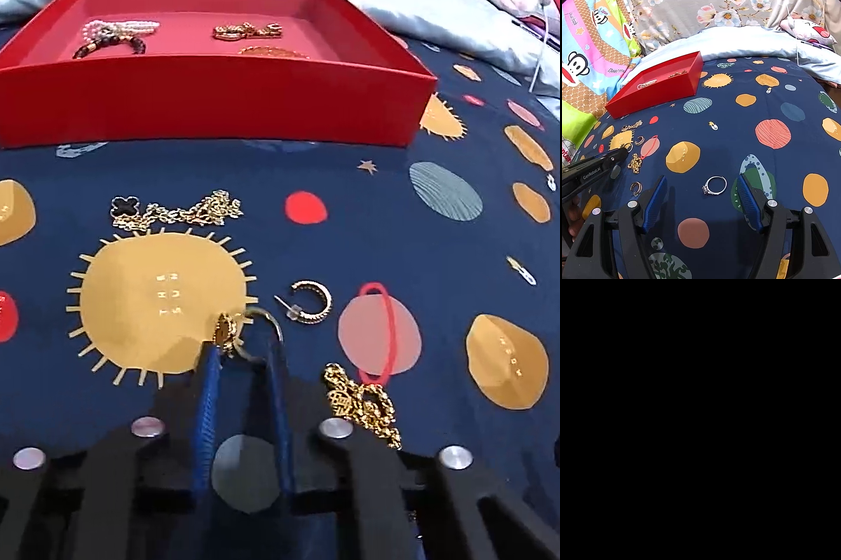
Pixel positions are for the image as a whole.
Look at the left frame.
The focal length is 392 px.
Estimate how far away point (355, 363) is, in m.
0.132
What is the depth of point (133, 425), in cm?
7.6
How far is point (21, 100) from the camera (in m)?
0.162
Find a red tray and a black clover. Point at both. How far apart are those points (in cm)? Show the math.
Red tray: pixel (203, 108), depth ~ 18.4 cm
Black clover: pixel (171, 212), depth ~ 16.7 cm
Gap across the image ~ 5.5 cm
Depth gap = 18.4 - 16.7 = 1.7 cm
Total distance = sqrt(gap across the image**2 + depth gap**2) = sqrt(5.5**2 + 1.7**2) = 5.8 cm
